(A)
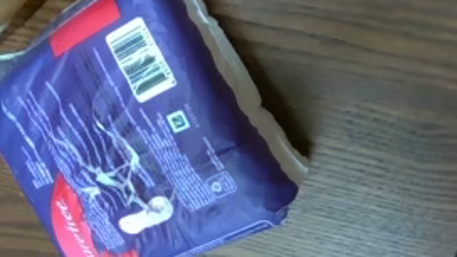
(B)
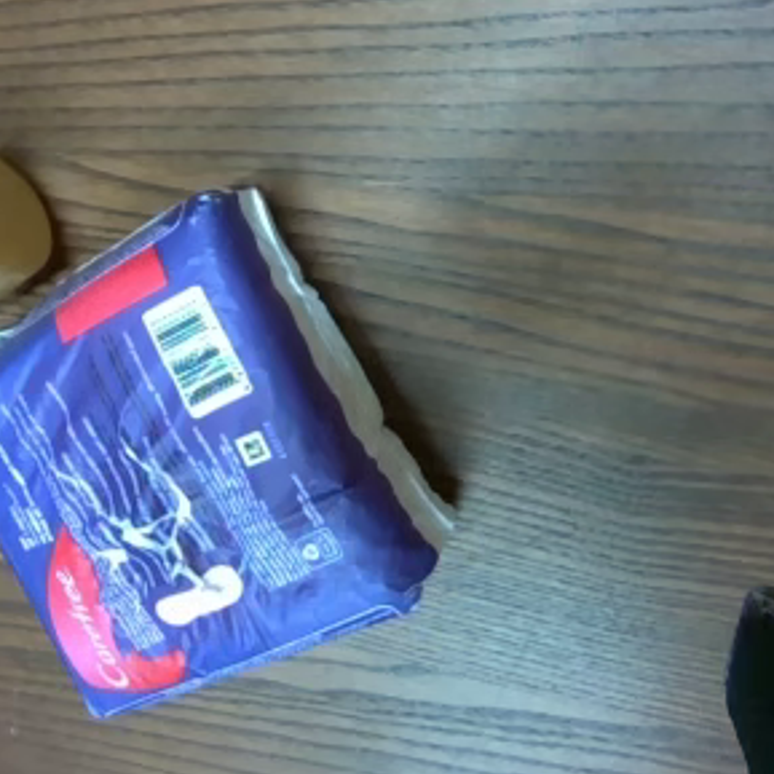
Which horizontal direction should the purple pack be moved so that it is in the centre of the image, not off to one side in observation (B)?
Right.
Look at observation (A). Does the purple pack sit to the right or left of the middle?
Left.
